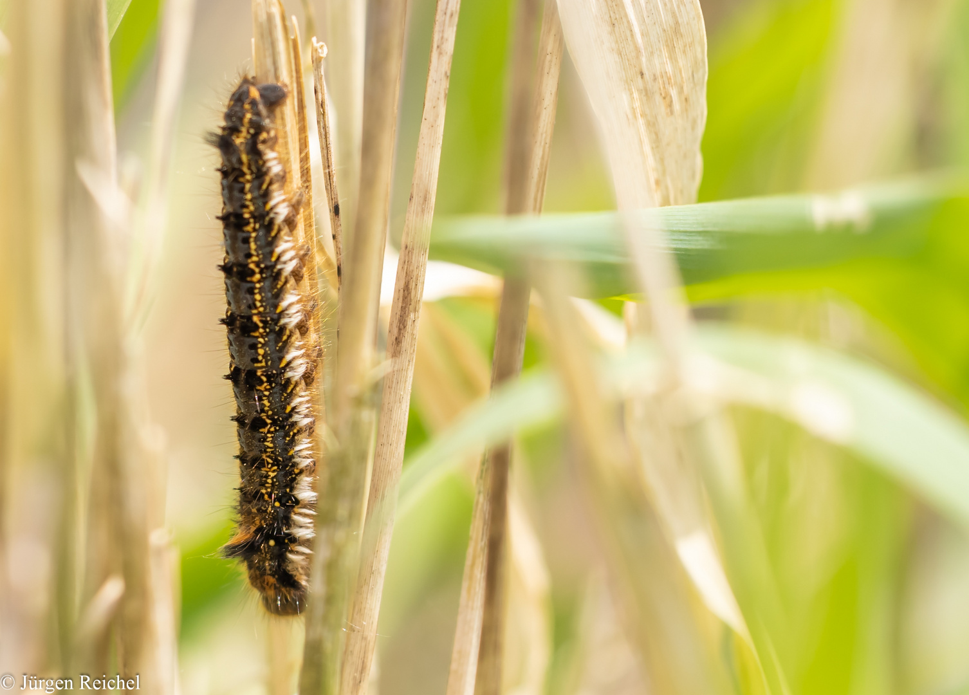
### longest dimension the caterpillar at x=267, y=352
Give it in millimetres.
I make the caterpillar at x=267, y=352 about 62mm.

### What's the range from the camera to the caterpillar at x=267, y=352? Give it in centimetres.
Roughly 10.6cm.

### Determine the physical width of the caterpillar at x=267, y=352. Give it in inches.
Just about 0.4in.

